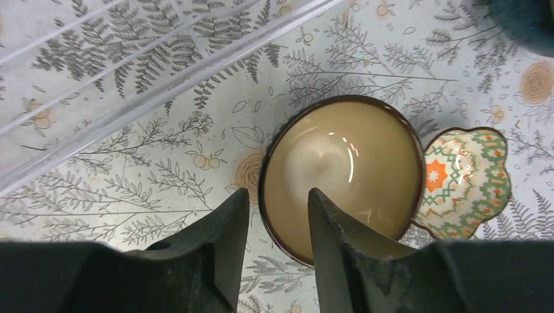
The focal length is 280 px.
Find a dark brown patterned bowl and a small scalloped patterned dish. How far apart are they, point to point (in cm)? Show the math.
Dark brown patterned bowl: pixel (340, 176), depth ≈ 20.6 cm
Small scalloped patterned dish: pixel (464, 182), depth ≈ 25.4 cm
Gap in the image plane ≈ 12.4 cm
Depth gap = 25.4 - 20.6 = 4.8 cm
Total distance = √(gap in the image plane² + depth gap²) = √(12.4² + 4.8²) = 13.3 cm
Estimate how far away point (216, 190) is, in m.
0.216
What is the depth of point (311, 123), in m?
0.185
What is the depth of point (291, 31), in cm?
20.7
